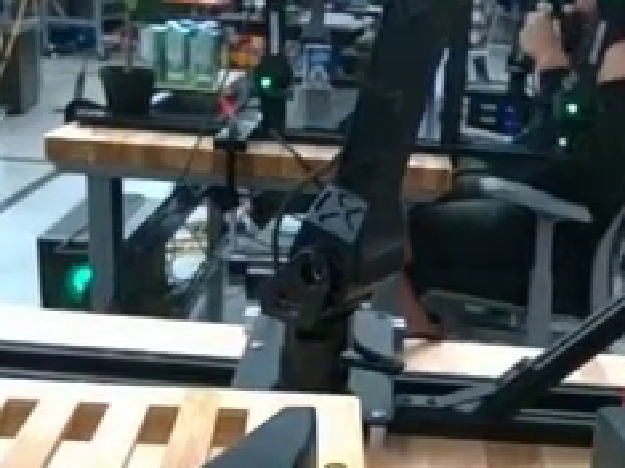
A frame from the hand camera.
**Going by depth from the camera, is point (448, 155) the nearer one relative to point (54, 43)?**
Yes.

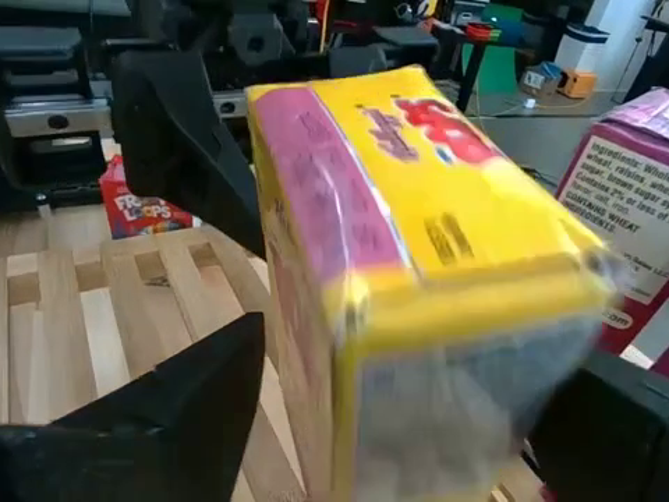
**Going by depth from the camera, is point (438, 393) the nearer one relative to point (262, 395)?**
Yes.

